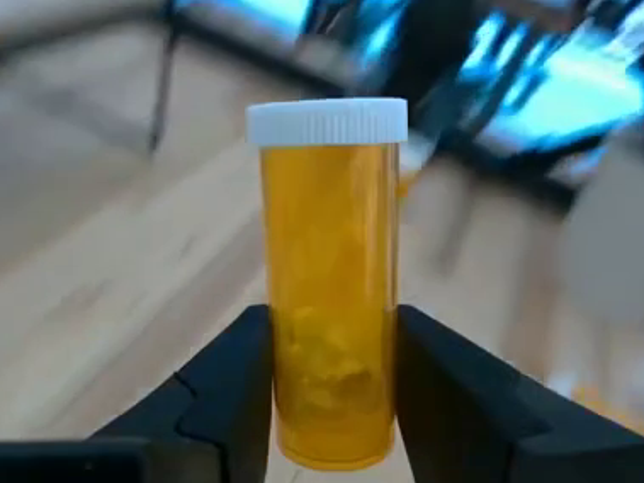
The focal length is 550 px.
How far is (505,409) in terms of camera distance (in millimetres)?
67

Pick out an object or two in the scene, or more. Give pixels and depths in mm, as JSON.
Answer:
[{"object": "orange medicine bottle", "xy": [330, 293], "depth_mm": 94}]

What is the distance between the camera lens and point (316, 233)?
9.2cm

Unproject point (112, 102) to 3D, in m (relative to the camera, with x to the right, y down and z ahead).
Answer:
(-0.208, -0.138, 0.529)

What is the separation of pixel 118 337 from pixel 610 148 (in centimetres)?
40.2

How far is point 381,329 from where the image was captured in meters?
0.098

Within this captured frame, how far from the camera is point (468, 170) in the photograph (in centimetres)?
65.5

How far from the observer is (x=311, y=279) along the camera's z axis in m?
0.094

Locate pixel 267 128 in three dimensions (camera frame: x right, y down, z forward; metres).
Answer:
(-0.009, -0.019, 0.091)

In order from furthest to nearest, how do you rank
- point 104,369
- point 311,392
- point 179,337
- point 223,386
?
point 179,337, point 104,369, point 311,392, point 223,386

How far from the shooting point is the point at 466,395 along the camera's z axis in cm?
7.1

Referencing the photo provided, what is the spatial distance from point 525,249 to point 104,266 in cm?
39.8

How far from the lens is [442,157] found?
651 millimetres

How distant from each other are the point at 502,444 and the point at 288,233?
4.7cm

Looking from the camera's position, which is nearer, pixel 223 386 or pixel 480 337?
pixel 223 386

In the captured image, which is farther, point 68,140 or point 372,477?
point 68,140

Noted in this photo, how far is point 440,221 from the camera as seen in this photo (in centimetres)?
54.8

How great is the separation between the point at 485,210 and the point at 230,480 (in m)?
0.566
